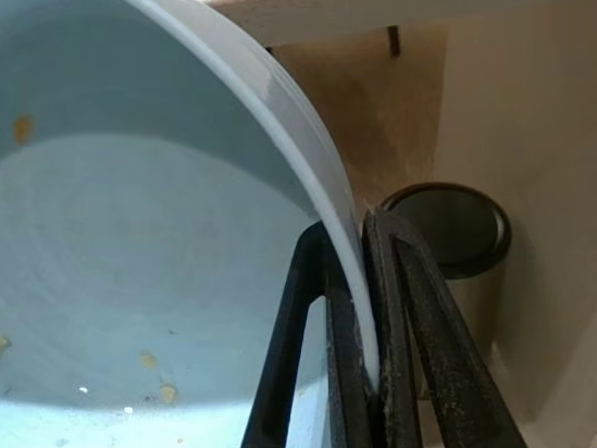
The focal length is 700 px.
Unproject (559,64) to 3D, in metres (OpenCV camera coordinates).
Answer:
(0.317, -0.193, 0.858)

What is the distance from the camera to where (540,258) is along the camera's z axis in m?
0.986

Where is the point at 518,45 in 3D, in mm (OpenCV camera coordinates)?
(297, -241, 957)

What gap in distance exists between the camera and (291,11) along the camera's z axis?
44.4 cm

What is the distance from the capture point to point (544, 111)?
0.915m

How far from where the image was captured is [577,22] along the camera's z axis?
801 millimetres

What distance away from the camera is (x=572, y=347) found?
950 mm

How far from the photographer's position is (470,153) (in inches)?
46.50

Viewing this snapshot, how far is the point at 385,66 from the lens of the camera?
1.947 m

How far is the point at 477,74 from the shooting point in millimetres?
1105

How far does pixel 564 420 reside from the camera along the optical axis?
1.013m
